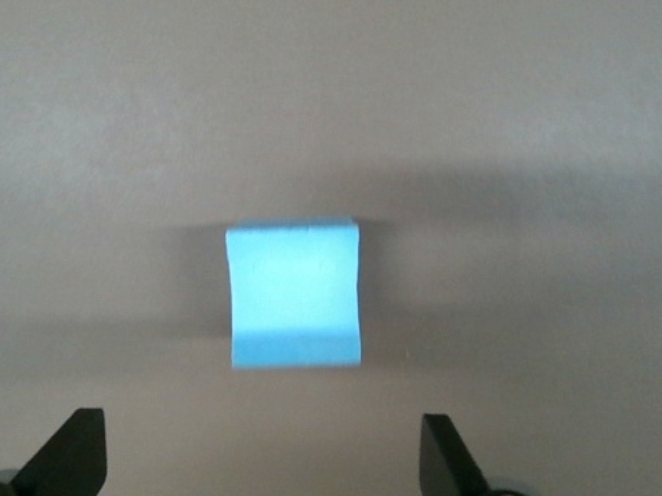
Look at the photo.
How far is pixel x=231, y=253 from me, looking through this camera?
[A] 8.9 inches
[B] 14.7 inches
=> [A]
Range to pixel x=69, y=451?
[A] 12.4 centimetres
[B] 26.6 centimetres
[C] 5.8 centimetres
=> [A]
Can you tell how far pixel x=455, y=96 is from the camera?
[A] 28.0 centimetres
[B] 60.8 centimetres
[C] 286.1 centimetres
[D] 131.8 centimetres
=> [A]
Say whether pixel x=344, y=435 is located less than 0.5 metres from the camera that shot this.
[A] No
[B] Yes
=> [B]
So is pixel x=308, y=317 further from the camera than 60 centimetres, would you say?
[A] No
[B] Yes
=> [A]
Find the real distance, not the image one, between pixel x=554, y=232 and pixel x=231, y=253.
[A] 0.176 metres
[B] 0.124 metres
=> [A]
